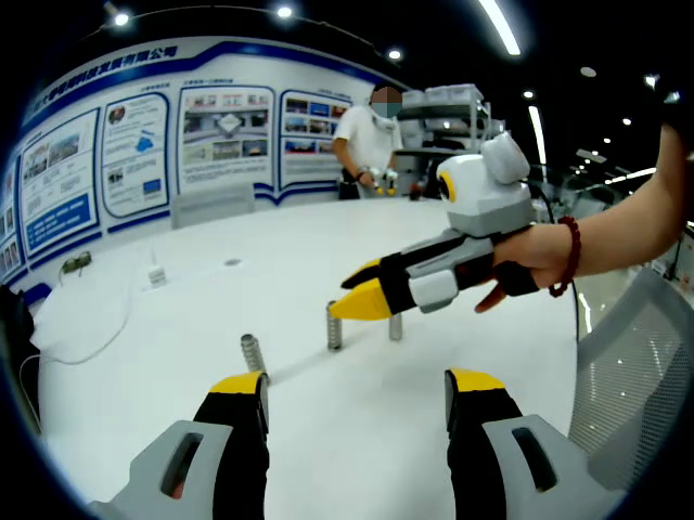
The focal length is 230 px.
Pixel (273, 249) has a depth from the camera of 0.527 meters.
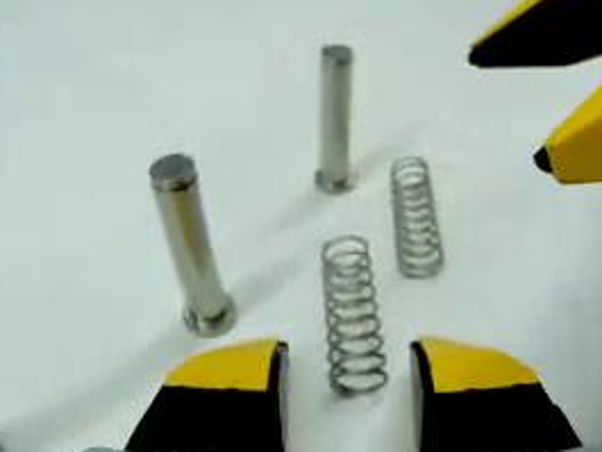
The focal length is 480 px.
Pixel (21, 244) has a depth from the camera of 0.171 meters.
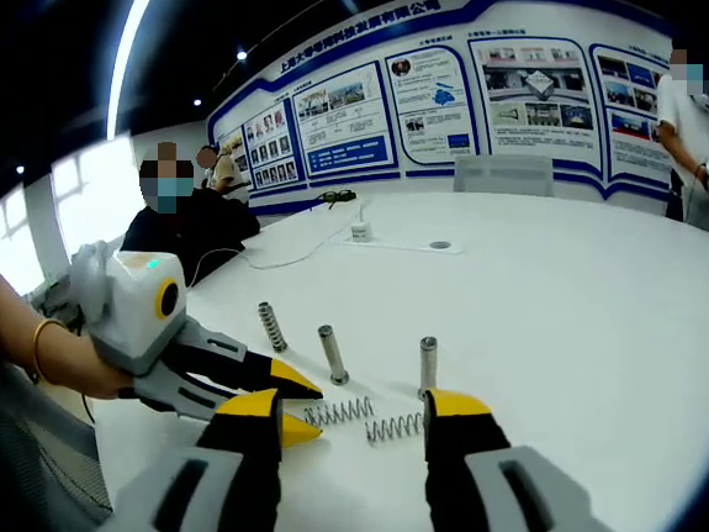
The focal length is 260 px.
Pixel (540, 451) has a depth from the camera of 0.105 meters.
